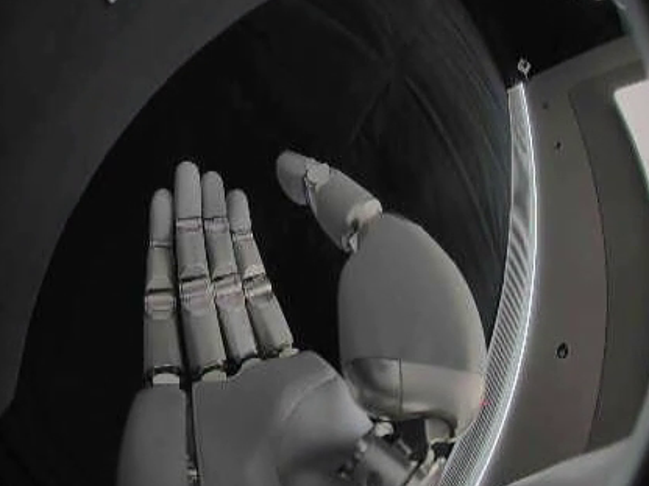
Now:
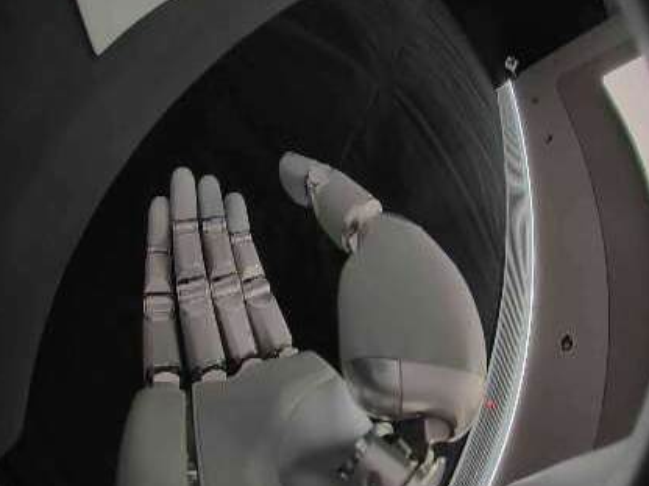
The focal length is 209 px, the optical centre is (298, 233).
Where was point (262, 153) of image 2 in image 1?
[269, 129]
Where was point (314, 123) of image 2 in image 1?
[323, 103]
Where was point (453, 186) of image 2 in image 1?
[459, 181]
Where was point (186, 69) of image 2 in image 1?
[197, 31]
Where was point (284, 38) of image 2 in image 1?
[296, 16]
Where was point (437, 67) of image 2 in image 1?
[449, 61]
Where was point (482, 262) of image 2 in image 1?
[484, 261]
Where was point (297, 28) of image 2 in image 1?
[309, 8]
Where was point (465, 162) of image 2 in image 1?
[472, 159]
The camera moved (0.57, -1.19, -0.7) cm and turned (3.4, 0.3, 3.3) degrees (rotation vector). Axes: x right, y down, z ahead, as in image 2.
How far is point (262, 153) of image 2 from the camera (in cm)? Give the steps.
Same point in image 1: (269, 129)
Lens distortion: too large to triangulate
Depth by eye ≈ 52.9 cm
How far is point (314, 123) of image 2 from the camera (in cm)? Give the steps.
Same point in image 1: (323, 103)
Lens distortion: too large to triangulate
Depth by eye ≈ 59.8 cm
